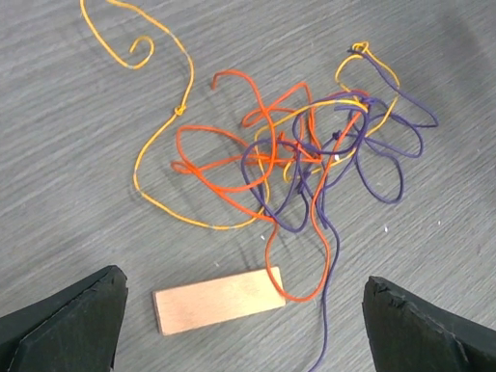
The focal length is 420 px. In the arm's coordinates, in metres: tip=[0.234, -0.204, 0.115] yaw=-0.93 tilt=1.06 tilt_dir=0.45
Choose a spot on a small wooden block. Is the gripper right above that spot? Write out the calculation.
Small wooden block: at (202, 304)
Where the gripper would land: (193, 289)
Offset right in the image ≈ 0.005 m
Offset up in the image ≈ -0.008 m
Image right, in the arm's axes = (cos(yaw), sin(yaw)) = (cos(-0.93), sin(-0.93)) = (0.598, -0.802)
Image up, in the arm's axes = (-sin(yaw), cos(yaw)) = (0.802, 0.598)
Move = offset right × image right + offset up × image up = 0.005 × (0.598, -0.802) + (-0.008) × (0.802, 0.598) = (-0.003, -0.009) m
Goal = tip + move = (0.234, -0.204) + (-0.003, -0.009) = (0.231, -0.213) m
Distance to move = √((-0.003)² + (-0.009)²) = 0.009 m
Lined up (within 0.02 m)? 0.009 < 0.02, so yes
